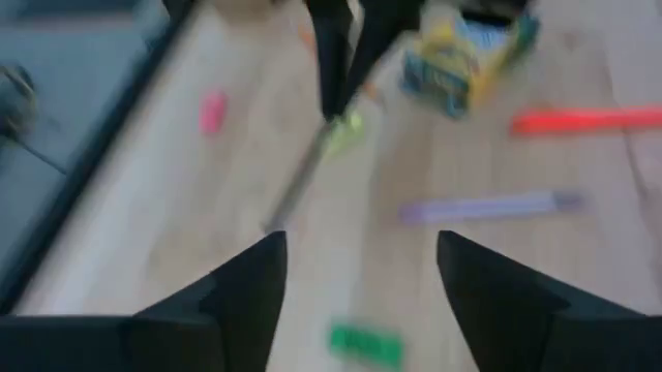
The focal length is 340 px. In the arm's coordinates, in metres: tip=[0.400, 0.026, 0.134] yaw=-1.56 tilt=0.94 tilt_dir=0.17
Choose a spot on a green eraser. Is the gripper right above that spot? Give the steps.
Green eraser: pixel (368, 344)
Where the gripper would land: (394, 327)
Gap right in the picture ≈ -0.017 m
Gap up in the picture ≈ -0.011 m
Picture right, in the arm's axes = (cos(yaw), sin(yaw)) = (cos(-1.56), sin(-1.56)) = (0.011, -1.000)
Picture up, in the arm's axes = (-sin(yaw), cos(yaw)) = (1.000, 0.011)
Move = gap right · picture right + gap up · picture up = -0.017 · (0.011, -1.000) + (-0.011) · (1.000, 0.011) = (-0.011, 0.017) m
Target = tip + move = (0.400, 0.026) + (-0.011, 0.017) = (0.389, 0.043) m
Length of the move = √((-0.011)² + 0.017²) = 0.02025 m
Lined up (within 0.02 m)? 0.02025 ≥ 0.02, so no
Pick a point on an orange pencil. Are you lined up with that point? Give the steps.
Orange pencil: pixel (536, 123)
Where the gripper would land: (394, 327)
Gap right in the picture ≈ 0.126 m
Gap up in the picture ≈ 0.143 m
Picture right, in the arm's axes = (cos(yaw), sin(yaw)) = (cos(-1.56), sin(-1.56)) = (0.011, -1.000)
Picture up, in the arm's axes = (-sin(yaw), cos(yaw)) = (1.000, 0.011)
Move = gap right · picture right + gap up · picture up = 0.126 · (0.011, -1.000) + 0.143 · (1.000, 0.011) = (0.144, -0.124) m
Target = tip + move = (0.400, 0.026) + (0.144, -0.124) = (0.544, -0.098) m
Length of the move = √(0.144² + (-0.124)²) = 0.190 m
Lined up (within 0.02 m)? 0.190 ≥ 0.02, so no
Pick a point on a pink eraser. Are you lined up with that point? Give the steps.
Pink eraser: pixel (212, 110)
Where the gripper would land: (394, 327)
Gap right in the picture ≈ -0.174 m
Gap up in the picture ≈ 0.227 m
Picture right, in the arm's axes = (cos(yaw), sin(yaw)) = (cos(-1.56), sin(-1.56)) = (0.011, -1.000)
Picture up, in the arm's axes = (-sin(yaw), cos(yaw)) = (1.000, 0.011)
Move = gap right · picture right + gap up · picture up = -0.174 · (0.011, -1.000) + 0.227 · (1.000, 0.011) = (0.225, 0.176) m
Target = tip + move = (0.400, 0.026) + (0.225, 0.176) = (0.625, 0.202) m
Length of the move = √(0.225² + 0.176²) = 0.286 m
Lined up (within 0.02 m)? 0.286 ≥ 0.02, so no
